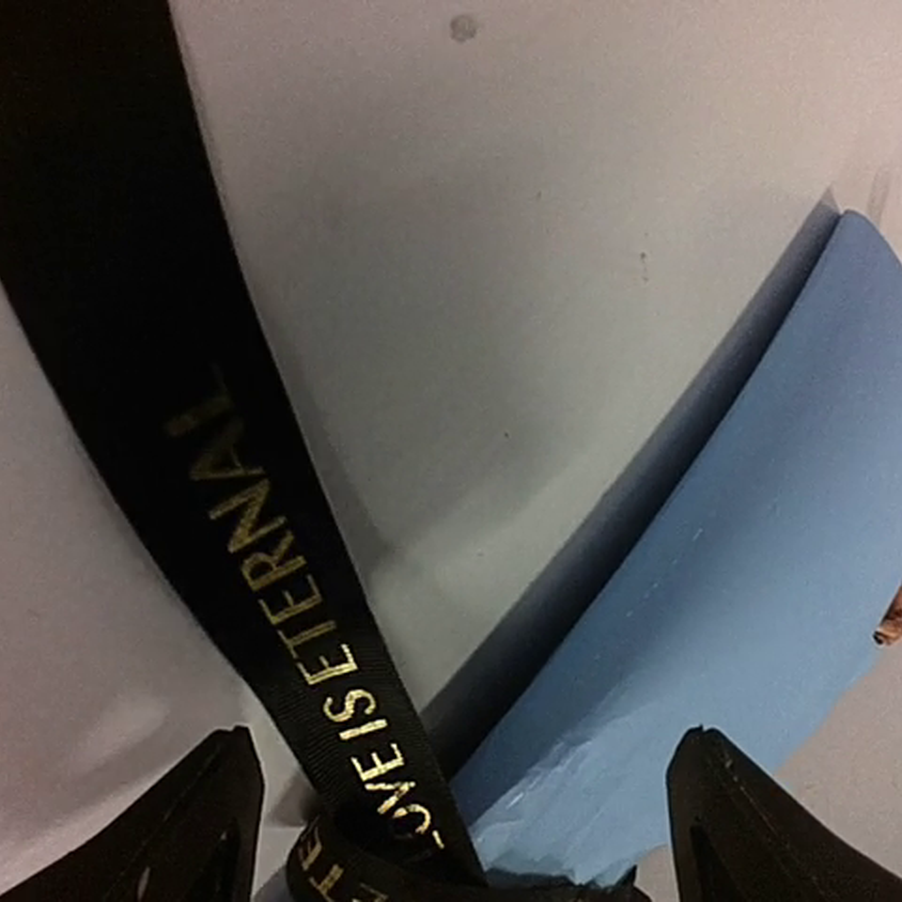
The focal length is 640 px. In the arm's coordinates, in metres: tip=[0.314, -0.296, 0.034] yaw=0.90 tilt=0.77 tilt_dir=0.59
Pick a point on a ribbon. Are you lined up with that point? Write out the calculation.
Ribbon: at (170, 433)
Going straight down, the gripper lands at: (394, 683)
Gap right in the picture ≈ -0.016 m
Gap up in the picture ≈ 0.056 m
Picture right, in the arm's axes = (cos(yaw), sin(yaw)) = (cos(0.90), sin(0.90)) = (0.622, 0.783)
Picture up, in the arm's axes = (-sin(yaw), cos(yaw)) = (-0.783, 0.622)
Move = gap right × picture right + gap up × picture up = -0.016 × (0.622, 0.783) + 0.056 × (-0.783, 0.622) = (-0.054, 0.022) m
Target = tip + move = (0.314, -0.296) + (-0.054, 0.022) = (0.260, -0.274) m
Length of the move = √((-0.054)² + 0.022²) = 0.058 m
Lined up (within 0.02 m)? 0.058 ≥ 0.02, so no
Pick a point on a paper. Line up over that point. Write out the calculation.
Paper: at (771, 564)
Going straight down, the gripper lands at: (394, 683)
Gap right in the picture ≈ 0.083 m
Gap up in the picture ≈ -0.010 m (measured in the arm's xy plane; from this camera angle, the point appears above the landing spot)
Picture right, in the arm's axes = (cos(yaw), sin(yaw)) = (cos(0.90), sin(0.90)) = (0.622, 0.783)
Picture up, in the arm's axes = (-sin(yaw), cos(yaw)) = (-0.783, 0.622)
Move = gap right × picture right + gap up × picture up = 0.083 × (0.622, 0.783) + (-0.010) × (-0.783, 0.622) = (0.059, 0.059) m
Target = tip + move = (0.314, -0.296) + (0.059, 0.059) = (0.373, -0.237) m
Length of the move = √(0.059² + 0.059²) = 0.083 m
Lined up already (within 0.02 m)? 0.083 ≥ 0.02, so no
